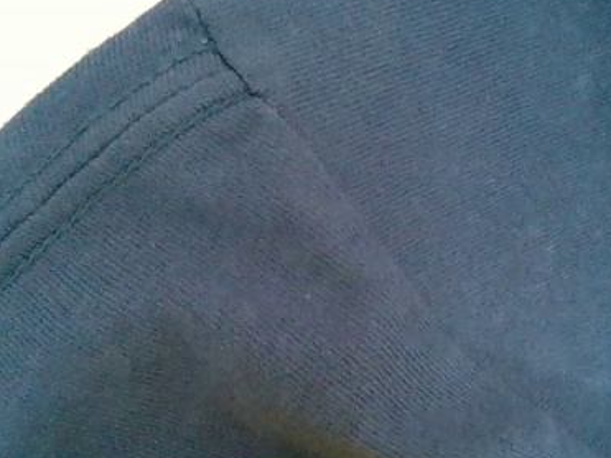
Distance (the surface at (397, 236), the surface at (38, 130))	48 millimetres.
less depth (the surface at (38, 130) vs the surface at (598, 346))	The surface at (38, 130).
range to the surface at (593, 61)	97 millimetres.
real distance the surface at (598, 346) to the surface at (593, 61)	43 millimetres.
